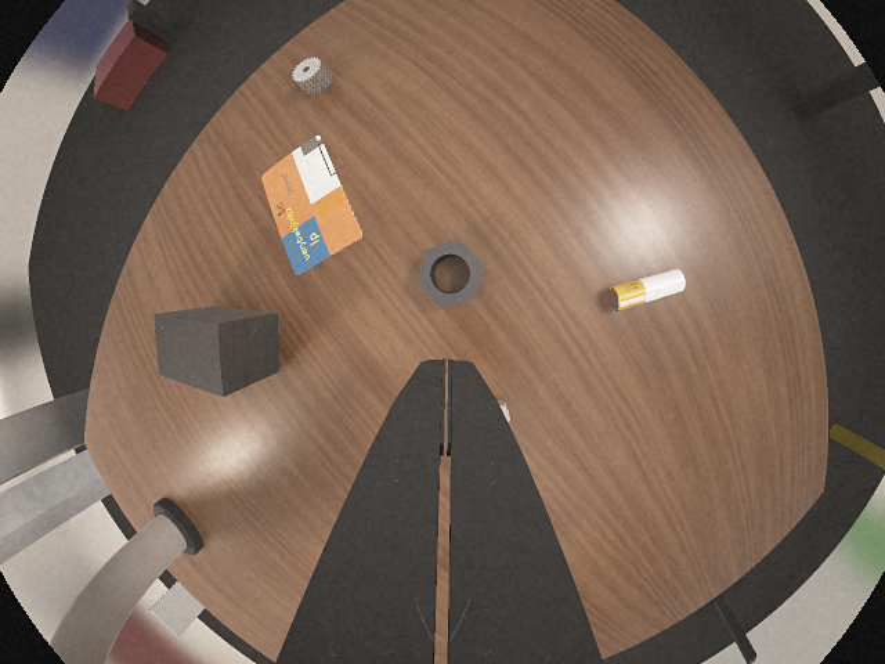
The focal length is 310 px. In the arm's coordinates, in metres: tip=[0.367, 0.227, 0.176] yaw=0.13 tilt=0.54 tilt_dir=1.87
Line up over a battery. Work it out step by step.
Battery: pixel (646, 289)
Spot straight below the gripper: (463, 326)
Error right in the picture ≈ 0.105 m
Error up in the picture ≈ 0.026 m
Picture right, in the arm's axes = (cos(yaw), sin(yaw)) = (cos(0.13), sin(0.13)) = (0.992, 0.130)
Picture up, in the arm's axes = (-sin(yaw), cos(yaw)) = (-0.130, 0.992)
Move = error right * picture right + error up * picture up = 0.105 * (0.992, 0.130) + 0.026 * (-0.130, 0.992) = (0.101, 0.039) m
Goal = tip + move = (0.367, 0.227) + (0.101, 0.039) = (0.468, 0.266) m
Length of the move = sqrt(0.101^2 + 0.039^2) = 0.108 m
Lined up before moving (within 0.02 m)? 0.108 >= 0.02, so no
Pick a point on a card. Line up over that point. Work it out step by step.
Card: pixel (310, 206)
Spot straight below the gripper: (463, 326)
Error right in the picture ≈ -0.101 m
Error up in the picture ≈ 0.077 m
Picture right, in the arm's axes = (cos(yaw), sin(yaw)) = (cos(0.13), sin(0.13)) = (0.992, 0.130)
Picture up, in the arm's axes = (-sin(yaw), cos(yaw)) = (-0.130, 0.992)
Move = error right * picture right + error up * picture up = -0.101 * (0.992, 0.130) + 0.077 * (-0.130, 0.992) = (-0.110, 0.063) m
Goal = tip + move = (0.367, 0.227) + (-0.110, 0.063) = (0.257, 0.290) m
Length of the move = sqrt((-0.110)^2 + 0.063^2) = 0.127 m
Lined up before moving (within 0.02 m)? 0.127 >= 0.02, so no
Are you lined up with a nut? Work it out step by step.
Nut: pixel (427, 273)
Spot straight below the gripper: (463, 326)
Error right in the picture ≈ -0.018 m
Error up in the picture ≈ 0.030 m
Picture right, in the arm's axes = (cos(yaw), sin(yaw)) = (cos(0.13), sin(0.13)) = (0.992, 0.130)
Picture up, in the arm's axes = (-sin(yaw), cos(yaw)) = (-0.130, 0.992)
Move = error right * picture right + error up * picture up = -0.018 * (0.992, 0.130) + 0.030 * (-0.130, 0.992) = (-0.022, 0.027) m
Goal = tip + move = (0.367, 0.227) + (-0.022, 0.027) = (0.345, 0.254) m
Length of the move = sqrt((-0.022)^2 + 0.027^2) = 0.035 m
Lined up (within 0.02 m)? 0.035 >= 0.02, so no
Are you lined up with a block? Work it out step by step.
Block: pixel (217, 347)
Spot straight below the gripper: (463, 326)
Error right in the picture ≈ -0.129 m
Error up in the picture ≈ -0.007 m
Picture right, in the arm's axes = (cos(yaw), sin(yaw)) = (cos(0.13), sin(0.13)) = (0.992, 0.130)
Picture up, in the arm's axes = (-sin(yaw), cos(yaw)) = (-0.130, 0.992)
Move = error right * picture right + error up * picture up = -0.129 * (0.992, 0.130) + (-0.007) * (-0.130, 0.992) = (-0.127, -0.024) m
Goal = tip + move = (0.367, 0.227) + (-0.127, -0.024) = (0.240, 0.203) m
Length of the move = sqrt((-0.127)^2 + (-0.024)^2) = 0.129 m
Lined up (within 0.02 m)? 0.129 >= 0.02, so no
